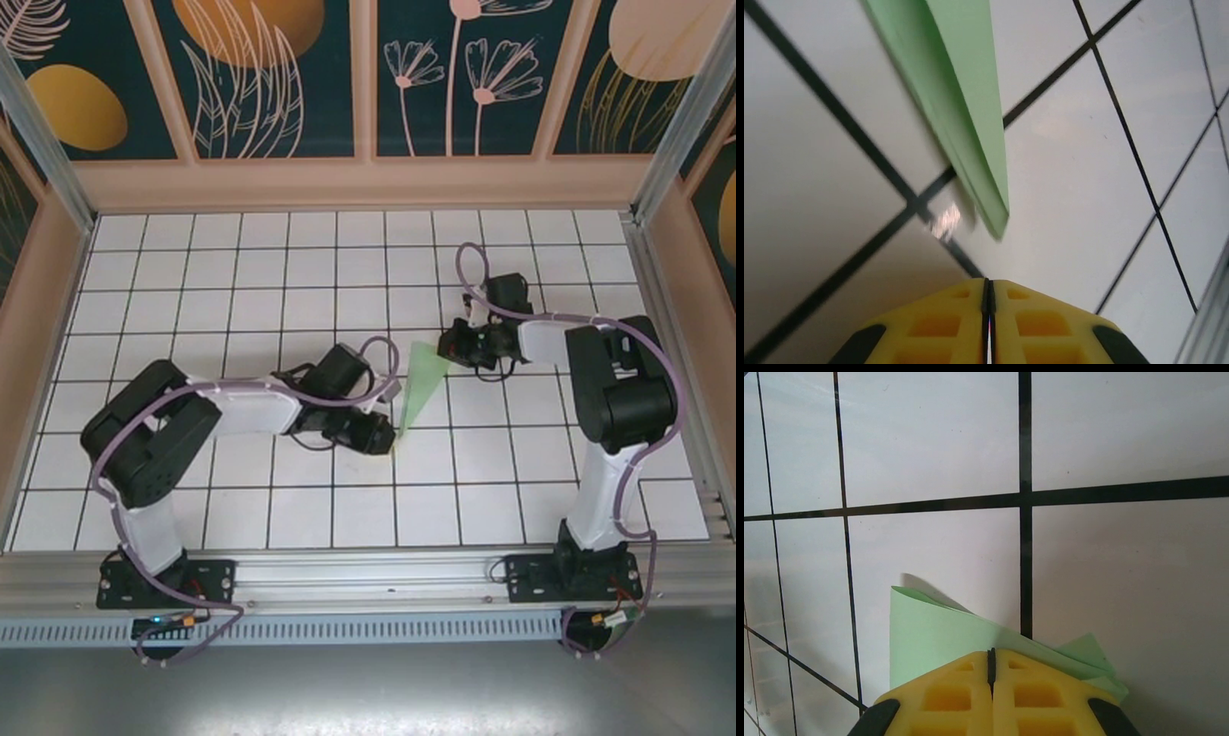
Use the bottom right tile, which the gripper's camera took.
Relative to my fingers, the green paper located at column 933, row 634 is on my left.
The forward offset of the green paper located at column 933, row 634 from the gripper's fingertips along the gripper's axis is 0.02 meters.
